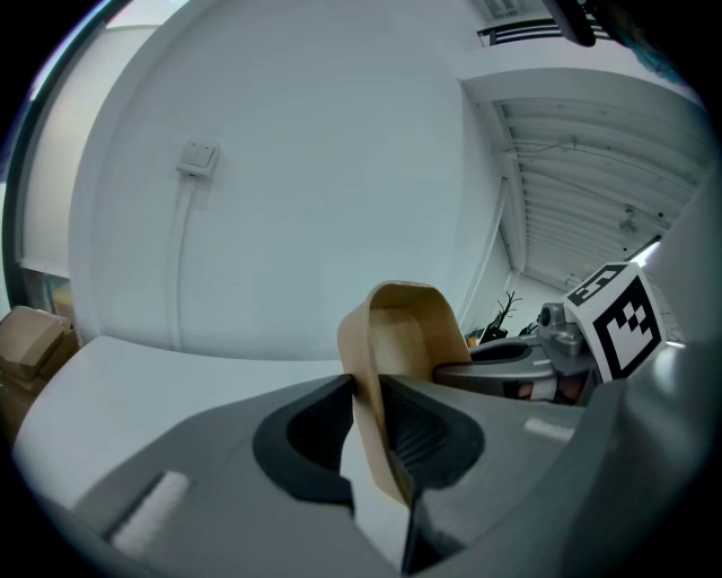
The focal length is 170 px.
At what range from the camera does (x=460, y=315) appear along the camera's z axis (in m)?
1.515

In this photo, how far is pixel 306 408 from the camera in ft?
0.192

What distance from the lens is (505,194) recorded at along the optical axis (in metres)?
1.263

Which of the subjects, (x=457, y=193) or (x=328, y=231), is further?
(x=457, y=193)

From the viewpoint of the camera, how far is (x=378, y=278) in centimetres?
69.8

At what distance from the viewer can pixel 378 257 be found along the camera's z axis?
0.658 m

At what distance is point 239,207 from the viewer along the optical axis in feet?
1.113

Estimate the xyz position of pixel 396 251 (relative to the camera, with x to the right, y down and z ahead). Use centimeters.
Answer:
(14.0, -16.9, 70.4)

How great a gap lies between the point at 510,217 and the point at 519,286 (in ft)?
9.198

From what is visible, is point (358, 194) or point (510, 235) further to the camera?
point (510, 235)

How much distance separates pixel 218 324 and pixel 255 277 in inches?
7.10

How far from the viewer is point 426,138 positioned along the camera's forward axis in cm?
56.6

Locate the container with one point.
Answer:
(384,371)

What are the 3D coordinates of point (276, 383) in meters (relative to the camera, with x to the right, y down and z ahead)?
(-0.229, 0.244, 0.387)

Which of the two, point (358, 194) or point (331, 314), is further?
point (331, 314)

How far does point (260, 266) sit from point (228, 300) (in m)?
0.132

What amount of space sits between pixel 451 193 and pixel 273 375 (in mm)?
1131

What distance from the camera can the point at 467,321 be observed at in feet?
7.646
